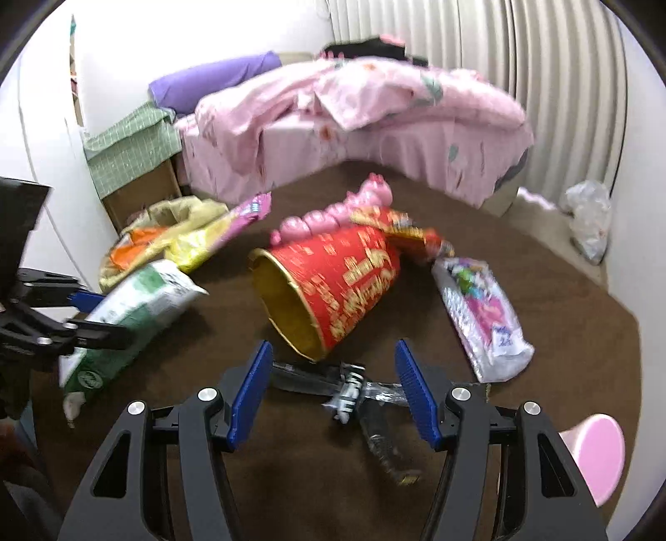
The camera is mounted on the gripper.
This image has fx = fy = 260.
Looking through the camera, the spot at pixel 242,424 is about 0.068 m away.
The vector from the spot at pixel 382,139 to the spot at pixel 370,213 has a length of 0.231 m.
The camera is separated from the spot at pixel 284,377 by 0.143 m.
